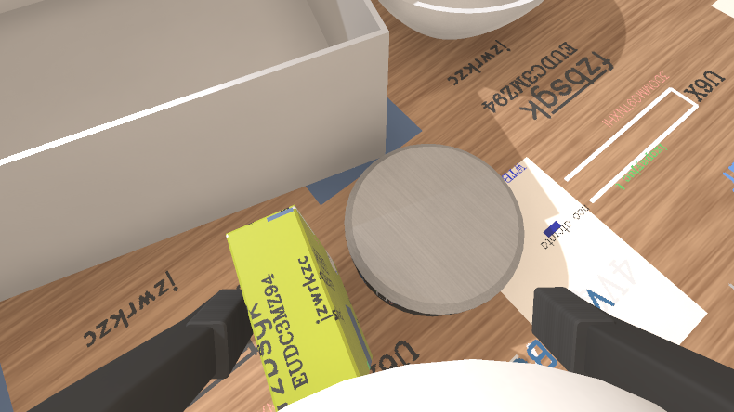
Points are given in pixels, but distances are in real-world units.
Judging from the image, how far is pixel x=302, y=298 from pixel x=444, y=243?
~8cm
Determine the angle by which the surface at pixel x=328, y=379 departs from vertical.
~90 degrees
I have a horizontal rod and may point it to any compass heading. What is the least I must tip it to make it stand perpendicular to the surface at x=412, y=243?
~90 degrees
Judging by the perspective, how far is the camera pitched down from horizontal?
~70 degrees
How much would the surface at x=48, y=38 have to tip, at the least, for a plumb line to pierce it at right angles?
~0 degrees
